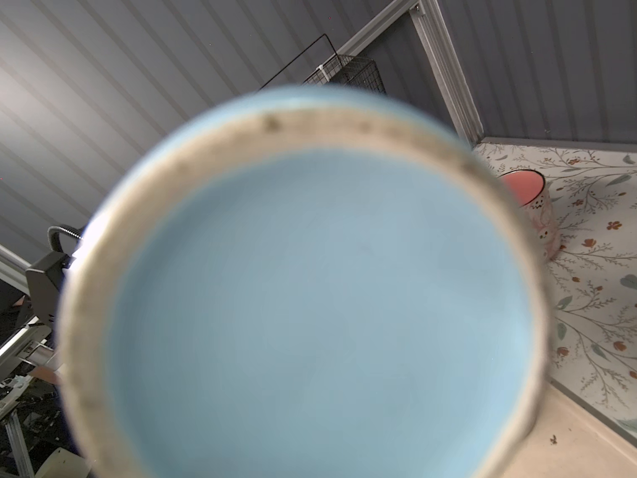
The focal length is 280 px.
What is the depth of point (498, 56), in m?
0.609
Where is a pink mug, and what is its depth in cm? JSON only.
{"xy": [525, 183], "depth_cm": 42.2}
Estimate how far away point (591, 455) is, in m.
0.277
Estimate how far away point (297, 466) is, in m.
0.066
